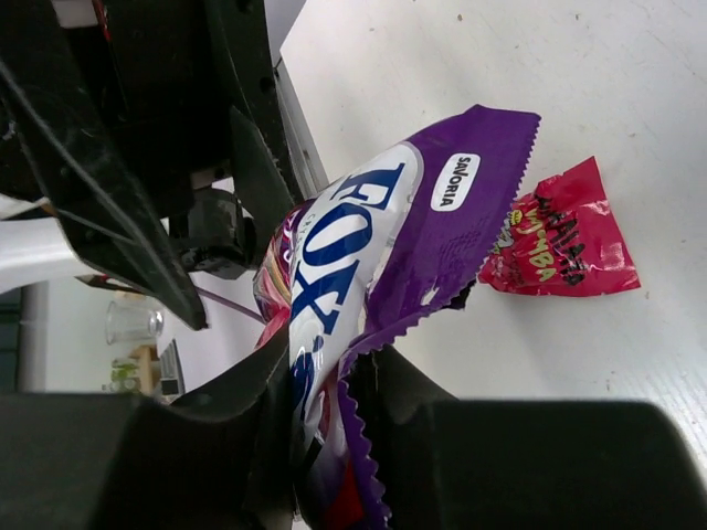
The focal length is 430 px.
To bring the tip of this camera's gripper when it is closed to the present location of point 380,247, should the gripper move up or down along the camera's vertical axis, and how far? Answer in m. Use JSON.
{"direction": "up", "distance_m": 0.022}

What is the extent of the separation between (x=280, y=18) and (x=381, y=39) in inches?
9.54

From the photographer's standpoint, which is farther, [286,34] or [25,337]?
[25,337]

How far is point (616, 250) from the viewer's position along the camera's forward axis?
25.1 centimetres

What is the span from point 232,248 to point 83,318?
10.800ft

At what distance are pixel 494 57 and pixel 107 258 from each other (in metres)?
0.306

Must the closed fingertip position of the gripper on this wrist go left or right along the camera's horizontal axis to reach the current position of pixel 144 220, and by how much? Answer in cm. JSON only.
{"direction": "left", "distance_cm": 6.8}

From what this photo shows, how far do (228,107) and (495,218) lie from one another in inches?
5.61

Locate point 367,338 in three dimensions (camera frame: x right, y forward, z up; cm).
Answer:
(0.3, 8.8, -1.4)

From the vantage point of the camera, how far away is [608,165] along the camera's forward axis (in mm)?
263

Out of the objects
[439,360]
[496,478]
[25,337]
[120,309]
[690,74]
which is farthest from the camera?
[25,337]

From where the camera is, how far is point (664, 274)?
23.6 cm

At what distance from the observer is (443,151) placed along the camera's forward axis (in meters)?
0.110

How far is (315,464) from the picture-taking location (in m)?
0.083

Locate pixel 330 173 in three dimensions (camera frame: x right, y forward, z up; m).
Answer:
(-0.026, 0.486, 0.110)

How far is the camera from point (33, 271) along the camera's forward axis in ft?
1.338

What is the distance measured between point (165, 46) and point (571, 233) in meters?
0.237

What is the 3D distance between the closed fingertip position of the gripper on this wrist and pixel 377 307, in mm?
56

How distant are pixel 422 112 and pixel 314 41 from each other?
237 mm

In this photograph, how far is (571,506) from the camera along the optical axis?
0.096 ft

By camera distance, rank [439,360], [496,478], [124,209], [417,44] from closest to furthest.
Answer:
[496,478], [124,209], [439,360], [417,44]

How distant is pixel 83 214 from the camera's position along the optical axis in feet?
0.558

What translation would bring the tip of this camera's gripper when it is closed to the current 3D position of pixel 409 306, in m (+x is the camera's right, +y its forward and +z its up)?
(0.018, -0.057, 0.009)

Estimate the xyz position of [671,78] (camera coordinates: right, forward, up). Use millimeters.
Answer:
(178, 241, 108)

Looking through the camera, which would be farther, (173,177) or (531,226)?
(531,226)

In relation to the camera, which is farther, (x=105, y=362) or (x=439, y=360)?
(x=105, y=362)

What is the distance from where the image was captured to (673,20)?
0.795 ft
